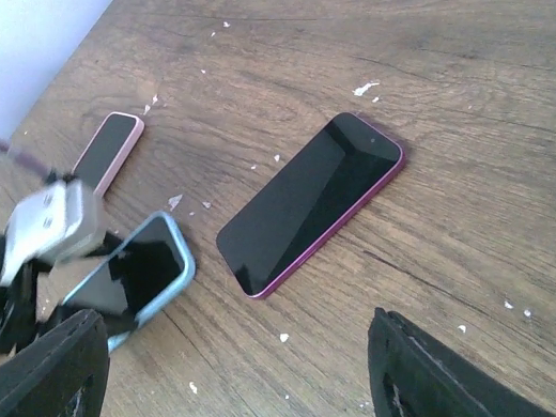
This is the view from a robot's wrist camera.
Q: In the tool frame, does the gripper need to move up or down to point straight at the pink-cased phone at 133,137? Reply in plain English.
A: In the gripper frame, the vertical direction toward the pink-cased phone at 133,137 is down.
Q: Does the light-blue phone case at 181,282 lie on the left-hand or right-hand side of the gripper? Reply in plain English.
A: For alignment with the light-blue phone case at 181,282, the direction of travel is left.
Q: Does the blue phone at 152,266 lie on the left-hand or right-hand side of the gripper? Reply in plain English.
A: For alignment with the blue phone at 152,266, the direction of travel is left.
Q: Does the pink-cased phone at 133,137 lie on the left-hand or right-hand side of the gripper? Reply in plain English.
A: For alignment with the pink-cased phone at 133,137, the direction of travel is left.
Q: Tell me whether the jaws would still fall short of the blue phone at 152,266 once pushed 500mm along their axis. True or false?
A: False.
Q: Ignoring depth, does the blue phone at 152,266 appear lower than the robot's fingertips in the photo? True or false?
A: False.
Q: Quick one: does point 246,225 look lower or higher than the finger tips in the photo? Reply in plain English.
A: In the photo, point 246,225 appears higher than the finger tips.
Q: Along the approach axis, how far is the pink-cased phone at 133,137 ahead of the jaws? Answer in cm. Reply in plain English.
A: The remaining forward travel before the fingers are even with the pink-cased phone at 133,137 is 38.8cm.
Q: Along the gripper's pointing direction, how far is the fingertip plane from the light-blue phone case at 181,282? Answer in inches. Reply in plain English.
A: In the pointing direction, the distance still to close between the jaws and the light-blue phone case at 181,282 is 7.8in.
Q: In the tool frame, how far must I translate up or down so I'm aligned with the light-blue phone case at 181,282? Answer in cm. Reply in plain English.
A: The TCP, moving up or down in the gripper's own frame to center on the light-blue phone case at 181,282, needs to go 14.0cm down.
